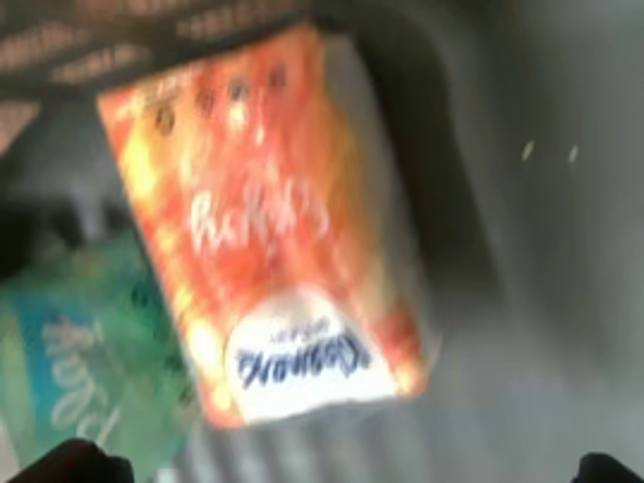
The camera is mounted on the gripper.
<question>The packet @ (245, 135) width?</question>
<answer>2.1 inches.</answer>
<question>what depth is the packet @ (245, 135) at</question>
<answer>5.9 inches.</answer>
